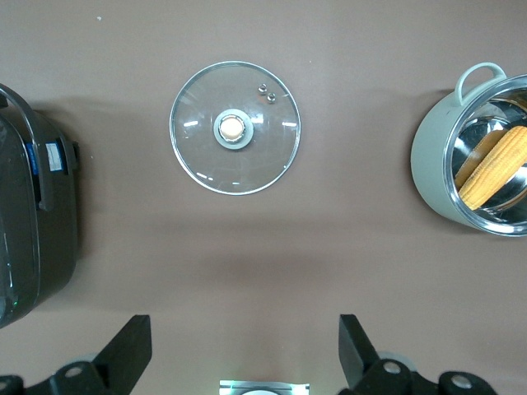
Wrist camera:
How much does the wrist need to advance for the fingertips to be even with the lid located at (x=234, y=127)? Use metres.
0.382 m
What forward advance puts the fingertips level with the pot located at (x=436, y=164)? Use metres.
0.332 m
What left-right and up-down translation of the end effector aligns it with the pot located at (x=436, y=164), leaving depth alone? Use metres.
right by 0.272 m, up by 0.089 m
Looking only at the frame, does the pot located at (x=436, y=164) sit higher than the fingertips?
yes
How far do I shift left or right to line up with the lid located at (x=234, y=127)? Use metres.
left by 0.043 m
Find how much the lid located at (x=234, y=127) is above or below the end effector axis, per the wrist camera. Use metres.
up by 0.153 m
